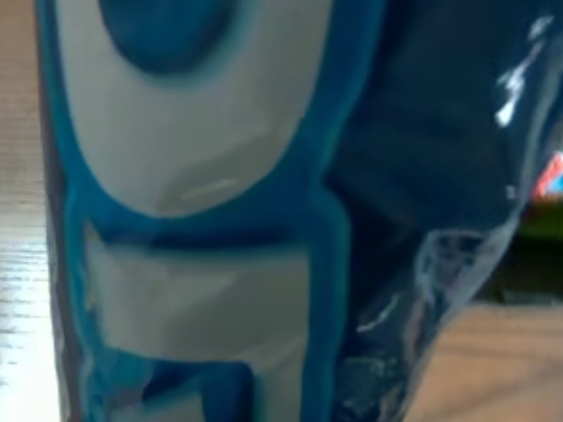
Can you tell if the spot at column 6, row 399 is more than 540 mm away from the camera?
no
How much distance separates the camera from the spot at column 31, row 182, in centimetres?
25.1 cm, roughly.
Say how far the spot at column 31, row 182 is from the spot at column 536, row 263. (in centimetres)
I get 20.9 cm.
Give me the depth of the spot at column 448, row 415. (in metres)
About 0.340 m.
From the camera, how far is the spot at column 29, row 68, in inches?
Roughly 9.4 in.
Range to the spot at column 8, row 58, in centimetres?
23.5 cm from the camera.
